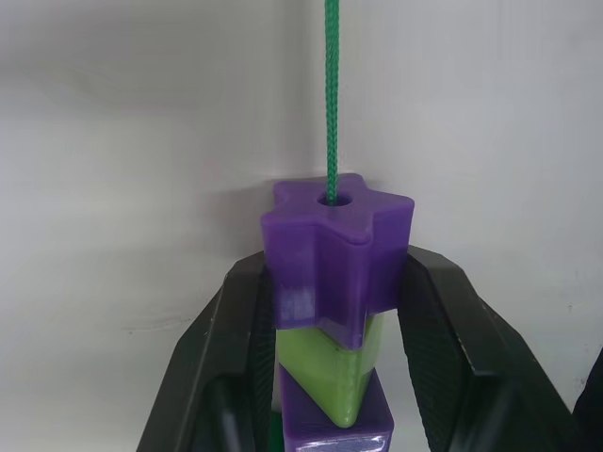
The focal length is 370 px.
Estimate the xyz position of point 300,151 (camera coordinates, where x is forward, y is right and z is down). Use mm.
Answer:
(94, -1, -19)

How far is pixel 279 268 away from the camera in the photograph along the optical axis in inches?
3.22

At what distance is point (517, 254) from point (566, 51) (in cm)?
5.7

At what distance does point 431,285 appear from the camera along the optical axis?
0.236 ft

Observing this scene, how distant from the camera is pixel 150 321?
0.115 metres

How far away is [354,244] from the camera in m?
0.073

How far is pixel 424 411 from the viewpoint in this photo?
0.252 feet

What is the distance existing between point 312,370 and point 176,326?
0.045 meters

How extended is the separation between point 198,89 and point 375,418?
10.1 centimetres

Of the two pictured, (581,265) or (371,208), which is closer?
(371,208)

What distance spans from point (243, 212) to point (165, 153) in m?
0.024

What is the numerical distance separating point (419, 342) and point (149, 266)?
75mm

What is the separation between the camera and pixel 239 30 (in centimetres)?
8.0

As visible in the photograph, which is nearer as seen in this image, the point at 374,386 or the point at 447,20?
the point at 447,20

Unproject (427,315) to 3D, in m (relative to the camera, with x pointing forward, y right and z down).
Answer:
(0.072, 0.024, 0.018)

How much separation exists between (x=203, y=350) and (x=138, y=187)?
0.168 ft

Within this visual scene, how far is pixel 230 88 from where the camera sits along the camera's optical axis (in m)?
0.086

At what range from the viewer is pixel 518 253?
0.371 feet

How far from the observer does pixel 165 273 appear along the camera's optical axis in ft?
0.351

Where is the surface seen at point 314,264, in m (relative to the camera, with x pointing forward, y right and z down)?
(0.081, 0.003, 0.009)
